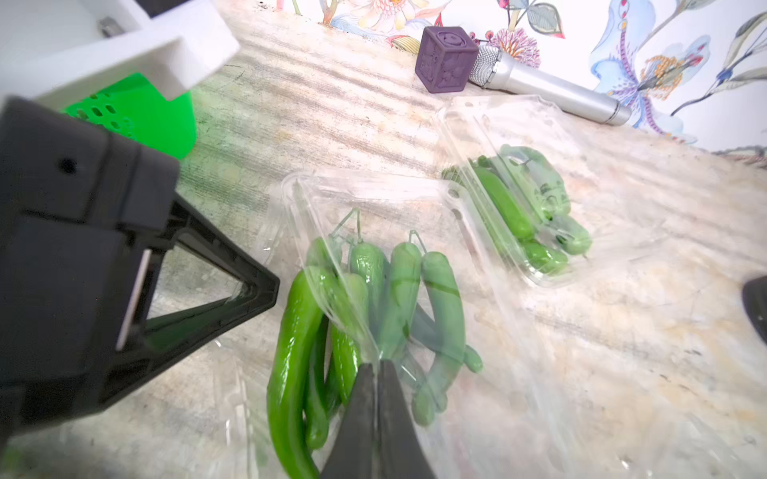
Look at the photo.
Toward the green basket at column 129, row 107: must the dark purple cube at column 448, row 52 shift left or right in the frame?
left
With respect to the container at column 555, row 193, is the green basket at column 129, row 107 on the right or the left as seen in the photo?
left
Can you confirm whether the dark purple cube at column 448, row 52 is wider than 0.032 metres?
yes
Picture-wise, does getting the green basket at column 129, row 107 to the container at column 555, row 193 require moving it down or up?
down
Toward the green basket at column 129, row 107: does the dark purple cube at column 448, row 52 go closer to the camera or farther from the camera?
closer
